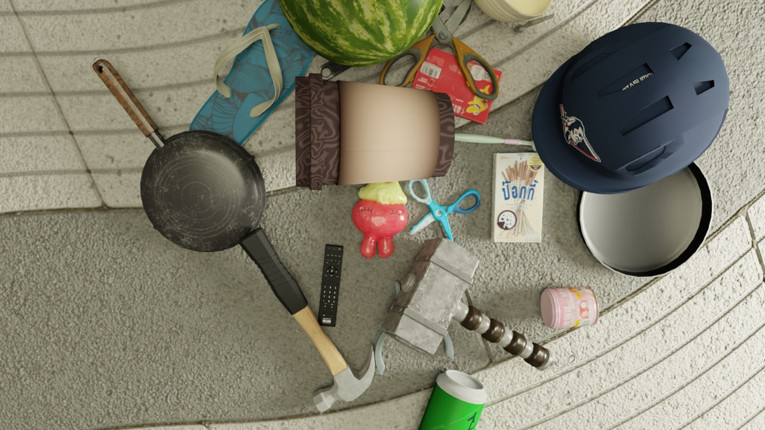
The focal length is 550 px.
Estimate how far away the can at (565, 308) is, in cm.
91.7
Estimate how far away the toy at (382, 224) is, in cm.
89.8
